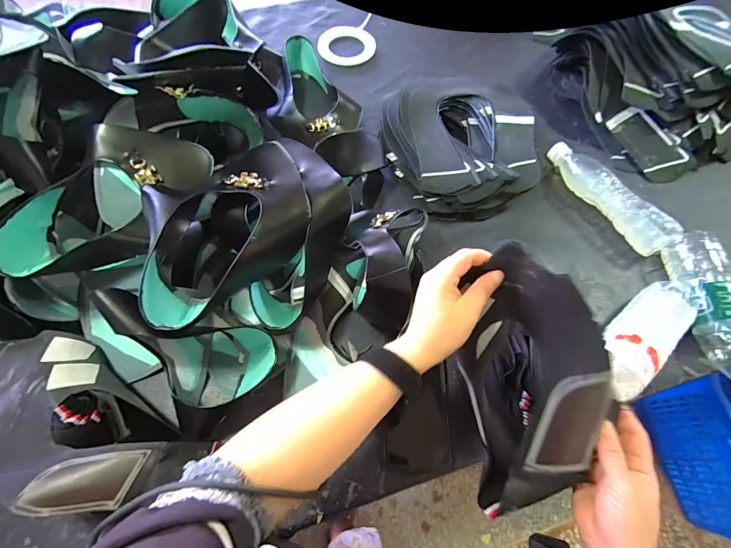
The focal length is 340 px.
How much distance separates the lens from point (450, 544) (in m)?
0.946

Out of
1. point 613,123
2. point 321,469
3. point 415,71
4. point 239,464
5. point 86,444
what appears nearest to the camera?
point 239,464

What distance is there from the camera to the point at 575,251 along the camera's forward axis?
0.526m

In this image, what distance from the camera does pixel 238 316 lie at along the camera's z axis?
476 mm

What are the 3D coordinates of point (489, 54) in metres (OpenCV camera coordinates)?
(0.286, -0.508, 0.790)

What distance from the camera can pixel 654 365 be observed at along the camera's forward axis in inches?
15.48

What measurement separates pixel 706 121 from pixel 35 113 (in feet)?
3.390

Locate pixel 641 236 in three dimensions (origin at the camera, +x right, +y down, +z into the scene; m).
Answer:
(0.410, -0.056, 0.506)

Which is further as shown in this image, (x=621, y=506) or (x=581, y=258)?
(x=581, y=258)

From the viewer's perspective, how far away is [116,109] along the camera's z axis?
413 millimetres

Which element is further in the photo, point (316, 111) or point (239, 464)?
point (316, 111)

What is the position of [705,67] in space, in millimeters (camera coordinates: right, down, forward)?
(560, -339, 562)

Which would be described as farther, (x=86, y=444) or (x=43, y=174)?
(x=43, y=174)

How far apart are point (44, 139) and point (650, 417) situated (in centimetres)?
150.6

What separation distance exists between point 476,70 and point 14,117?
0.811 metres

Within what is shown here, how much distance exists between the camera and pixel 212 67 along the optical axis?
435 millimetres

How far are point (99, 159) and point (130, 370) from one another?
26.6cm

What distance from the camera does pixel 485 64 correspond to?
770 mm

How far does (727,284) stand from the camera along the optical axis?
44.8cm

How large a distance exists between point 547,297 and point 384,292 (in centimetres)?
23.1

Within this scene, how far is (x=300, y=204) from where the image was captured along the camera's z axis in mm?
395

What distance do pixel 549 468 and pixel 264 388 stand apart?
0.321 meters

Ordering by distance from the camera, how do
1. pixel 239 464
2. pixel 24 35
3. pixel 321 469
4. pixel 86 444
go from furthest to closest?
pixel 24 35 → pixel 86 444 → pixel 321 469 → pixel 239 464
